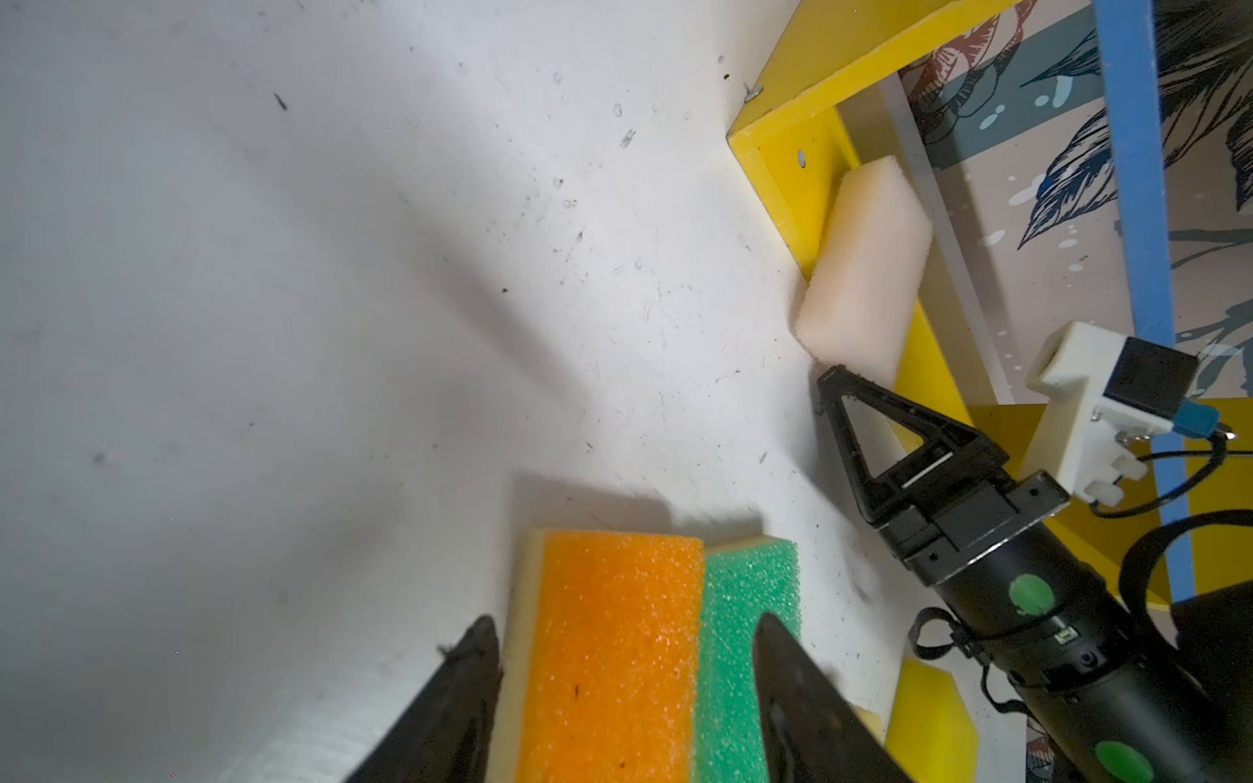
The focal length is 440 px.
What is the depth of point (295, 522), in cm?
10.6
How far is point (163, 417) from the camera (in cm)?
9.3
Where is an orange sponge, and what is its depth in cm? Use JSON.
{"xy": [602, 634], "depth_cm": 14.0}
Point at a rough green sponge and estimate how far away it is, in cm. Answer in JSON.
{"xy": [750, 569], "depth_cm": 18.8}
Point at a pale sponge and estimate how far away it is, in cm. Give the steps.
Location: (855, 316)
Endpoints: (841, 363), (898, 164)
Span in the image = √((898 - 841)² + (363 - 164)²) = 207 px
Actual span ≈ 12.5 cm
Depth = focal length × actual span / span in the image = 440 × 12.5 / 207 = 26.6 cm
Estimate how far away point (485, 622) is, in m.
0.090
